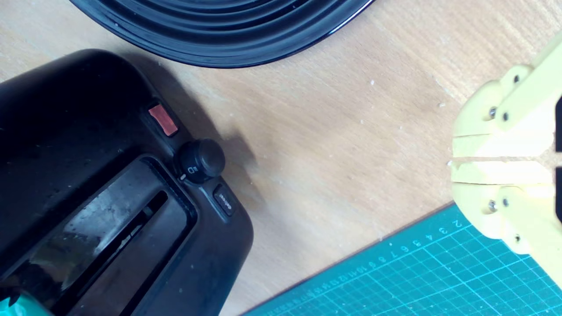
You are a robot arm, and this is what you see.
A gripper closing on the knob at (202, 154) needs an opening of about 0.04 m.
